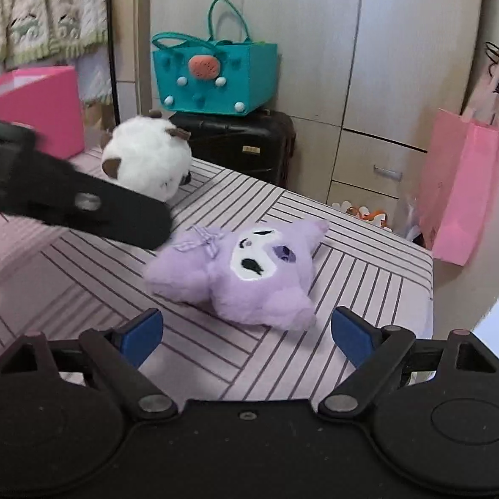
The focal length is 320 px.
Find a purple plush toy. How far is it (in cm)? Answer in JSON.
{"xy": [254, 272], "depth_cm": 16.8}
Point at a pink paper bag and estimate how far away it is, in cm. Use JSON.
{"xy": [459, 169], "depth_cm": 43.5}
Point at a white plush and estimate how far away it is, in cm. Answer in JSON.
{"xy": [153, 160], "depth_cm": 23.3}
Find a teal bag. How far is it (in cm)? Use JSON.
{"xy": [224, 78], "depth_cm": 75.2}
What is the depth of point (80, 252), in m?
0.220
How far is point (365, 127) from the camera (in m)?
0.878
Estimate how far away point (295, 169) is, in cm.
105.7
